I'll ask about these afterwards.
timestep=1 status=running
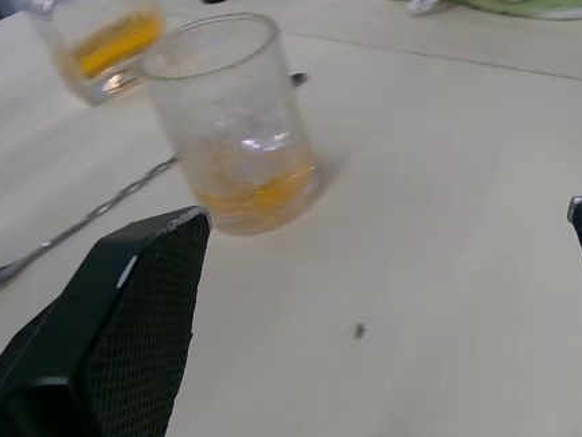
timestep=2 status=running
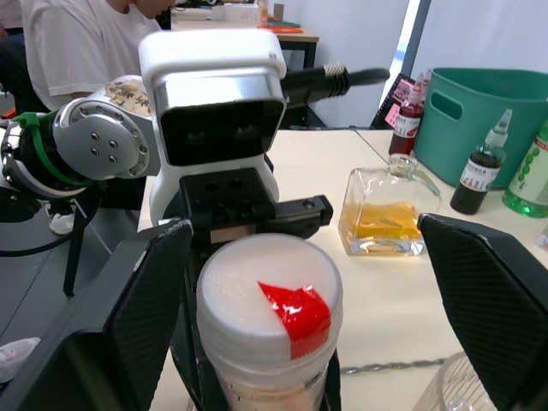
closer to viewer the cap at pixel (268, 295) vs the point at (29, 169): the cap at pixel (268, 295)
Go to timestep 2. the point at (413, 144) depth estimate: 59.7cm
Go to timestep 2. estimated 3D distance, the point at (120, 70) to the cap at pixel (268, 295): 96.0cm
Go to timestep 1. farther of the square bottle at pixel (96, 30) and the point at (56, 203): the square bottle at pixel (96, 30)
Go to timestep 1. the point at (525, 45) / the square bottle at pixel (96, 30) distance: 32.9cm
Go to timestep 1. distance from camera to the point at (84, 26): 41.9cm
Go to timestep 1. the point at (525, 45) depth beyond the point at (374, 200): 7.8cm
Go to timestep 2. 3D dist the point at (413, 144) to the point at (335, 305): 57.4cm
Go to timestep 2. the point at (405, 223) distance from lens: 37.0cm
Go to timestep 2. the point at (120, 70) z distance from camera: 87.5cm
